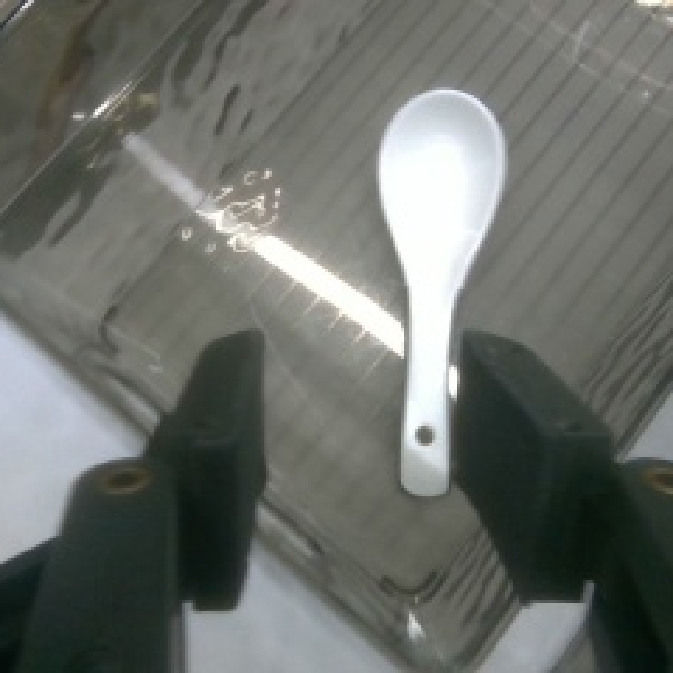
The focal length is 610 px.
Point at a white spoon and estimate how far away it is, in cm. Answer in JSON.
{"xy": [444, 158], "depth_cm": 20.7}
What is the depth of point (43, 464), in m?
0.219
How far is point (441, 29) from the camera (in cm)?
24.0
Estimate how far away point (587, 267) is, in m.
0.215
